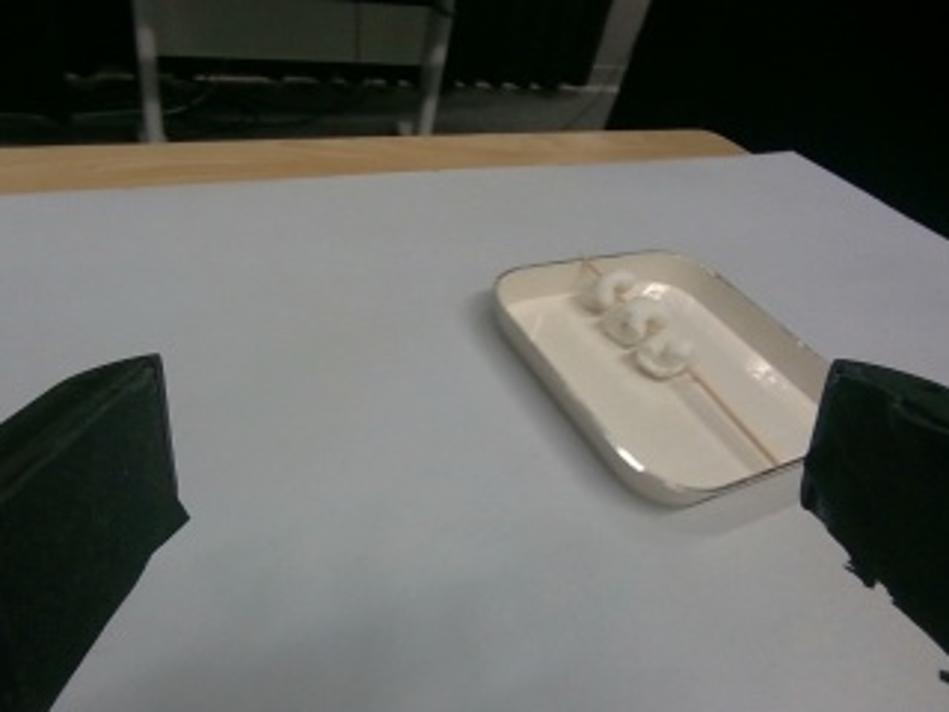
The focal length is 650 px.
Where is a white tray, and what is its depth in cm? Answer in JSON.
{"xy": [695, 434], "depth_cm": 29.3}
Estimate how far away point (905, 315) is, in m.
0.42
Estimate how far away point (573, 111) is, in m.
2.42
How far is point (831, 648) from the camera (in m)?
0.22
